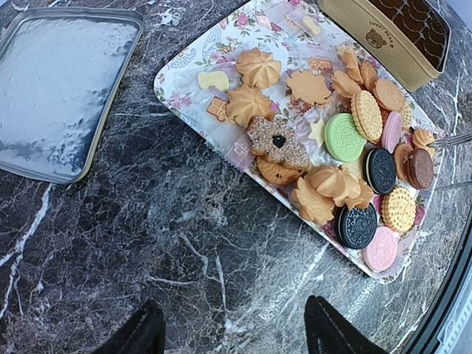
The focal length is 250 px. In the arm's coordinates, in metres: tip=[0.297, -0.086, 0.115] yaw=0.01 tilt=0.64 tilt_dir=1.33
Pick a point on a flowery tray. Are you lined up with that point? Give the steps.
Flowery tray: pixel (269, 25)
Where the gripper would land if lowered straight down: (211, 272)
Error right in the picture ≈ 0.060 m
Error up in the picture ≈ 0.243 m
Picture right, in the arm's axes = (cos(yaw), sin(yaw)) = (cos(0.01), sin(0.01)) = (1.000, 0.010)
Picture up, in the arm's axes = (-sin(yaw), cos(yaw)) = (-0.010, 1.000)
Move = error right * picture right + error up * picture up = 0.060 * (1.000, 0.010) + 0.243 * (-0.010, 1.000) = (0.058, 0.244) m
Goal = tip + move = (0.297, -0.086) + (0.058, 0.244) = (0.355, 0.158) m
Distance to move = sqrt(0.058^2 + 0.244^2) = 0.251 m
Lined up (within 0.02 m)? 0.251 >= 0.02, so no
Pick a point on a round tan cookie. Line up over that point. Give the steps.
Round tan cookie: pixel (399, 206)
Where the gripper would land if lowered straight down: (211, 272)
Error right in the picture ≈ 0.186 m
Error up in the picture ≈ 0.047 m
Picture right, in the arm's axes = (cos(yaw), sin(yaw)) = (cos(0.01), sin(0.01)) = (1.000, 0.010)
Picture up, in the arm's axes = (-sin(yaw), cos(yaw)) = (-0.010, 1.000)
Move = error right * picture right + error up * picture up = 0.186 * (1.000, 0.010) + 0.047 * (-0.010, 1.000) = (0.186, 0.049) m
Goal = tip + move = (0.297, -0.086) + (0.186, 0.049) = (0.483, -0.037) m
Distance to move = sqrt(0.186^2 + 0.049^2) = 0.192 m
Lined up to begin with (within 0.02 m)? 0.192 >= 0.02, so no
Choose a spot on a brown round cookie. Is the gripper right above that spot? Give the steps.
Brown round cookie: pixel (418, 162)
Where the gripper would land if lowered straight down: (211, 272)
Error right in the picture ≈ 0.209 m
Error up in the picture ≈ 0.090 m
Picture right, in the arm's axes = (cos(yaw), sin(yaw)) = (cos(0.01), sin(0.01)) = (1.000, 0.010)
Picture up, in the arm's axes = (-sin(yaw), cos(yaw)) = (-0.010, 1.000)
Move = error right * picture right + error up * picture up = 0.209 * (1.000, 0.010) + 0.090 * (-0.010, 1.000) = (0.208, 0.092) m
Goal = tip + move = (0.297, -0.086) + (0.208, 0.092) = (0.505, 0.006) m
Distance to move = sqrt(0.208^2 + 0.092^2) = 0.227 m
Lined up (within 0.02 m)? 0.227 >= 0.02, so no
